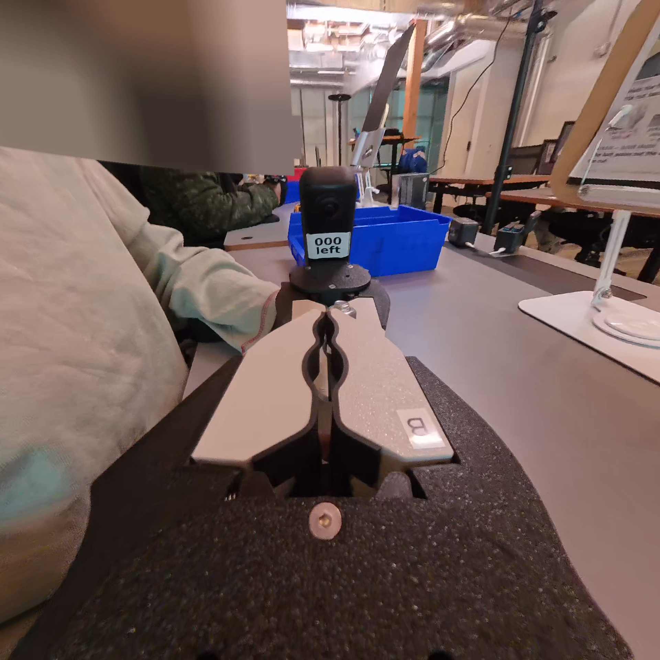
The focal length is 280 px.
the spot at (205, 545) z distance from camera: 5 centimetres
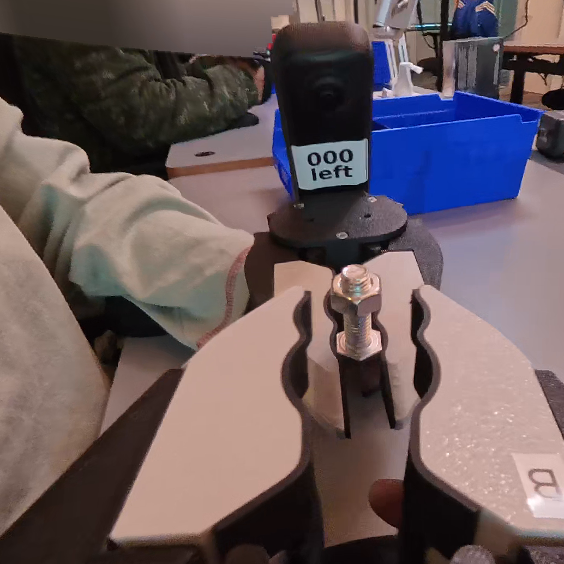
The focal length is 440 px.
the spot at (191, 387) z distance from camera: 9 centimetres
